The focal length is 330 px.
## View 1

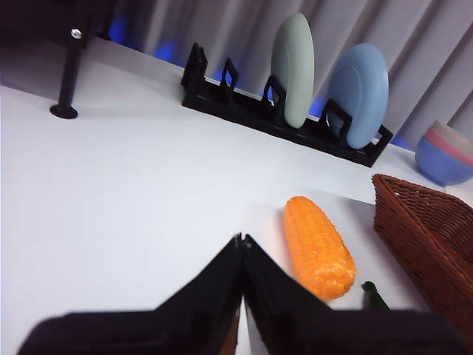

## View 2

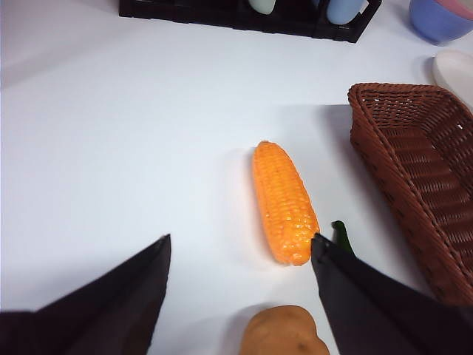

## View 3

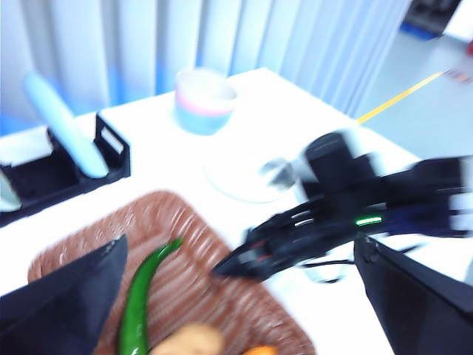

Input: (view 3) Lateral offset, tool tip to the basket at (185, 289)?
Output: It comes to 1.5 centimeters to the left.
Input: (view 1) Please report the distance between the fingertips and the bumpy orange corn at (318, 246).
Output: 17.7 centimeters away.
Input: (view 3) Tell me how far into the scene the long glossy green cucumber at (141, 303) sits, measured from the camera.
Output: About 8.1 centimeters.
